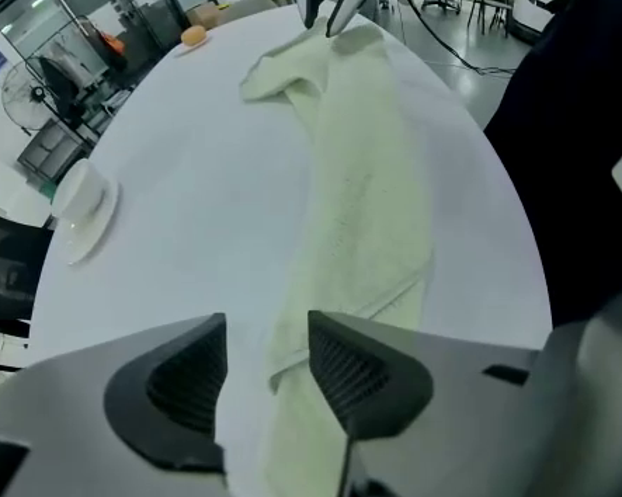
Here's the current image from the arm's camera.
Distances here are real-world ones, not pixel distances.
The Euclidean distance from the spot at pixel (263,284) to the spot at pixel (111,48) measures 3.687 meters.
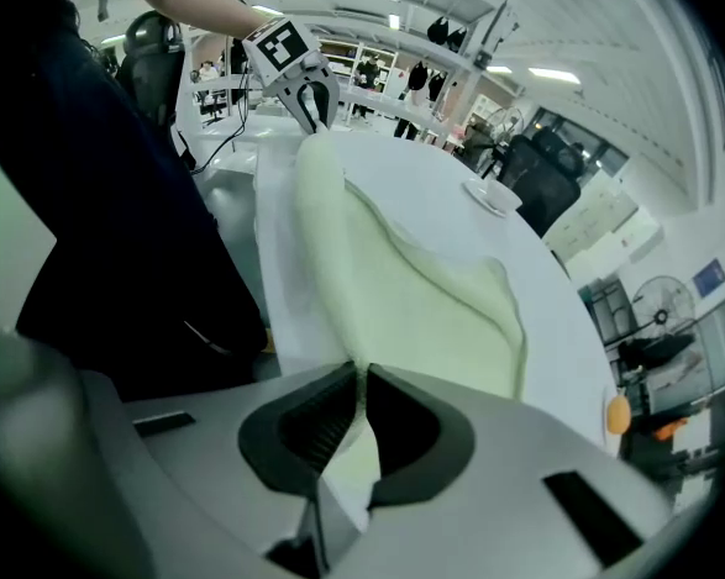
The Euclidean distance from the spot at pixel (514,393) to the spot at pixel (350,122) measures 4.313 meters.
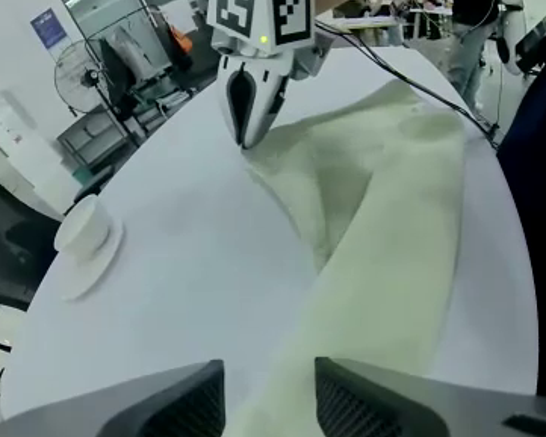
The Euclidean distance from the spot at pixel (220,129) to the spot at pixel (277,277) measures 0.349 meters.
